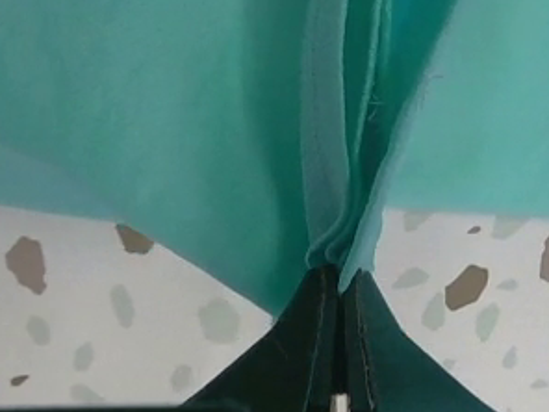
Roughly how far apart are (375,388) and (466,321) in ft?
0.71

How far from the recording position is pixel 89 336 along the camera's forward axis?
0.26m

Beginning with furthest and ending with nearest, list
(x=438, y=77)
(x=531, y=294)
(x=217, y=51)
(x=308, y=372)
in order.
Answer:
1. (x=531, y=294)
2. (x=438, y=77)
3. (x=217, y=51)
4. (x=308, y=372)

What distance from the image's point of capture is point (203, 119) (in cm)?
21.9

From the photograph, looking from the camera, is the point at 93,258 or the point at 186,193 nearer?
the point at 186,193

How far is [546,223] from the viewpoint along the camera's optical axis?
11.07 inches

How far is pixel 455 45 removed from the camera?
9.50 inches

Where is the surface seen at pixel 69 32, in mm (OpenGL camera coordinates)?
(-57, 48, -209)

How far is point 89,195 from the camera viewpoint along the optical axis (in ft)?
0.77

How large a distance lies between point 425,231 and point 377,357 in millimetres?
181

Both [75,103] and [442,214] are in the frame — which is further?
[442,214]

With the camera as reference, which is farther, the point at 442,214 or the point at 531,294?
the point at 531,294

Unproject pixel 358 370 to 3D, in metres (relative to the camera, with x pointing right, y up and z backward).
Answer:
(0.011, -0.021, -0.094)

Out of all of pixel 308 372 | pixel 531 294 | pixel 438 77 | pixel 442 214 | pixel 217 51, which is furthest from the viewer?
pixel 531 294

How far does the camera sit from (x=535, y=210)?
27.7 centimetres

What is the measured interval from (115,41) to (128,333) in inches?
4.20

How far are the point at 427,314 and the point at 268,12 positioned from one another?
14.0 centimetres

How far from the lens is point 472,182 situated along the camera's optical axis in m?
0.27

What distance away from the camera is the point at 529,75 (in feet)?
0.83

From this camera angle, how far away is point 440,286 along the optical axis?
283 millimetres

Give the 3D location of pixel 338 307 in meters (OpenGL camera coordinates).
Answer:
(0.011, -0.017, -0.123)

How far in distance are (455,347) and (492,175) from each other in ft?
0.25

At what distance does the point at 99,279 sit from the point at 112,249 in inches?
0.47
